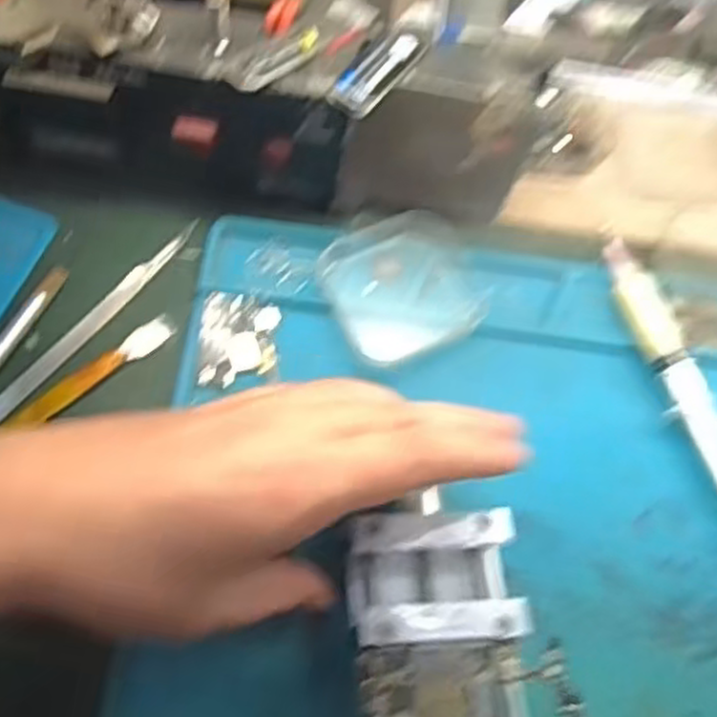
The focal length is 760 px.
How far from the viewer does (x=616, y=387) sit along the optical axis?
13.60 inches

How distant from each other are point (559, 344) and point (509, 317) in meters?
0.025

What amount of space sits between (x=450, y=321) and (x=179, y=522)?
0.567 ft

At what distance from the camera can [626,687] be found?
30.7 cm

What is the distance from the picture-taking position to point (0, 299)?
12.96 inches

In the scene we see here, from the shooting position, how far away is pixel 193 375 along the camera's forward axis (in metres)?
0.327

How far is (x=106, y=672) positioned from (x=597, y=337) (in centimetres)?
24.3

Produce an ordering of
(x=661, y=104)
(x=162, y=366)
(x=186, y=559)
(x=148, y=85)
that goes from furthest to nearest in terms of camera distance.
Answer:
1. (x=661, y=104)
2. (x=162, y=366)
3. (x=148, y=85)
4. (x=186, y=559)

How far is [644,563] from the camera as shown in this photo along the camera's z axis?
1.064 feet

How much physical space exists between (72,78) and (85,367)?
0.123 meters

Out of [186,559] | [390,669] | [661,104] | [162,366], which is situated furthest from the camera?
[661,104]

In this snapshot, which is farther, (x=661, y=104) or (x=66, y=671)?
(x=661, y=104)

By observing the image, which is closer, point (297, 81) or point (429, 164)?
point (297, 81)

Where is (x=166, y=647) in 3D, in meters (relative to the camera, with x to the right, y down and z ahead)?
(-0.072, 0.103, 0.286)

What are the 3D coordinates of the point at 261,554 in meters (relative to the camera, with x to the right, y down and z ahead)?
(-0.030, 0.055, 0.228)

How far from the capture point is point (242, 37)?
0.294m

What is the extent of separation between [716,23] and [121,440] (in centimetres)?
41.9

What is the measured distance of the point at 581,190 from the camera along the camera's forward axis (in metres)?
0.393

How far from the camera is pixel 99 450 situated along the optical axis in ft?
0.728

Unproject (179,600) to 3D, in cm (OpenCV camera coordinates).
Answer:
(-5.3, 6.7, 22.2)

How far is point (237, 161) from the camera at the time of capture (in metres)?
0.329

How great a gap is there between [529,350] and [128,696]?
0.693 ft

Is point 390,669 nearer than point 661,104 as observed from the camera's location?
Yes
